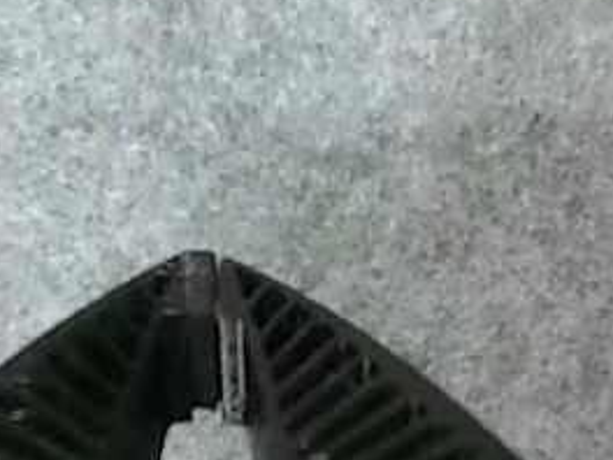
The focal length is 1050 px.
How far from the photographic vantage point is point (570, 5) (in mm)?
157

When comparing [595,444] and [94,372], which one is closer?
[94,372]

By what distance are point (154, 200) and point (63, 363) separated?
0.045 metres

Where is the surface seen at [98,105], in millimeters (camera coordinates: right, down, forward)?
(-29, -17, 147)

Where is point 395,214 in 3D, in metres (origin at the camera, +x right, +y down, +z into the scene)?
(0.013, -0.002, 0.154)

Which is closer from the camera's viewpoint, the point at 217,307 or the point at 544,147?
the point at 217,307

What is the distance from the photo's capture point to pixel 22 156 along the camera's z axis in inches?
5.75

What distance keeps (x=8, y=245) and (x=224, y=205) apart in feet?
0.100

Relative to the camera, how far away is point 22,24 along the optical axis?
14.5 centimetres

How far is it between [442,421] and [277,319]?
23mm

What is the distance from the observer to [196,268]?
124mm

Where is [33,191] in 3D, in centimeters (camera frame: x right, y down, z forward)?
(-3.8, -0.5, 14.6)

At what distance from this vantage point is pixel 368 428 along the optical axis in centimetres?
10.1

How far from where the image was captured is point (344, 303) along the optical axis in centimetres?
15.4

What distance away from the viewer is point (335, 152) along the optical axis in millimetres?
153

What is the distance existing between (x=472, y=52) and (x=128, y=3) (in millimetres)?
51

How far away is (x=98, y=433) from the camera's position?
0.328 ft

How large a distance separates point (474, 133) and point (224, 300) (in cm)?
5.3

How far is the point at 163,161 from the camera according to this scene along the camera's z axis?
0.489 feet

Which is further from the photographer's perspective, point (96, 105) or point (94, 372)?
point (96, 105)
